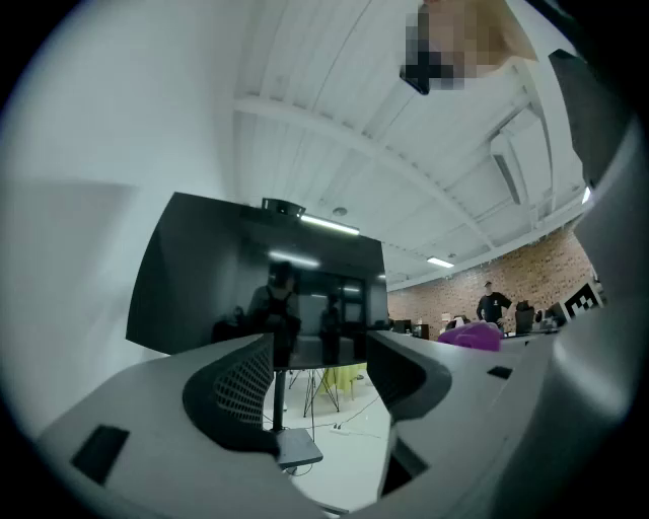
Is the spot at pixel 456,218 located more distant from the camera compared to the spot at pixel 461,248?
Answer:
No.
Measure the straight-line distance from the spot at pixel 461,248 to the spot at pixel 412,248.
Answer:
159 centimeters.
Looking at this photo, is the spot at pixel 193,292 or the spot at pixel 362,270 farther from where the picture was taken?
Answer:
The spot at pixel 362,270.
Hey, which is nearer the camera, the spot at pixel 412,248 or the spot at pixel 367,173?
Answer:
The spot at pixel 367,173.
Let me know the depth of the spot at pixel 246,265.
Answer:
60 centimeters.
